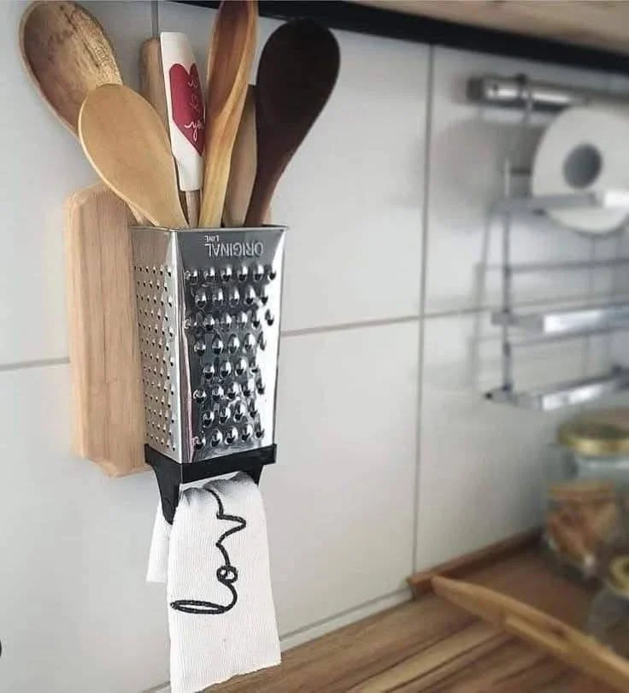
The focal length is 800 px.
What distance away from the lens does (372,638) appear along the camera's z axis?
866 millimetres

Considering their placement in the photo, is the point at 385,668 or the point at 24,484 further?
the point at 385,668

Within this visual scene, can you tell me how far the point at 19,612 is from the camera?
2.14 ft

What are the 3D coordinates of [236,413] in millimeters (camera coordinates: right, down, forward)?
(-61, 52, 627)

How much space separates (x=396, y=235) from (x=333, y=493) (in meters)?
0.28

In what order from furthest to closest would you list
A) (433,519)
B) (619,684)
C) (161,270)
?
(433,519) > (619,684) > (161,270)

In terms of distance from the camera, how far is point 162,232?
1.93 ft

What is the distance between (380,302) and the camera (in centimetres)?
85

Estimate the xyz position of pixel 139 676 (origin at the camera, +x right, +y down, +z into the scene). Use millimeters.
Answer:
(-160, 301, 735)

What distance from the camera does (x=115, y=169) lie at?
22.4 inches

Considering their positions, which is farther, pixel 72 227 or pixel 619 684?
pixel 619 684

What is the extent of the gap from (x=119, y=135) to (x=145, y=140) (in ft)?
0.07

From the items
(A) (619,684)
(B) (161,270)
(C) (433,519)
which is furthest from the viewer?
(C) (433,519)

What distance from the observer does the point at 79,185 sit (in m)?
0.63

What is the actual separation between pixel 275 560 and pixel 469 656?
23cm

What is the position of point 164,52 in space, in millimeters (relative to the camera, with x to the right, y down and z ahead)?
(-112, -220, 602)

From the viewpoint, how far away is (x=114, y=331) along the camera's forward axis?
0.63 m

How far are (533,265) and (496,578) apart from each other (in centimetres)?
39

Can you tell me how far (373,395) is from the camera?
0.86 meters

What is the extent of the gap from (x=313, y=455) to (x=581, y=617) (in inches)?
14.7

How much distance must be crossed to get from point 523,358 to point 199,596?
1.87ft

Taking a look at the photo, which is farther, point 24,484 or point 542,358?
point 542,358

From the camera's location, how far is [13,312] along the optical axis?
0.61 metres
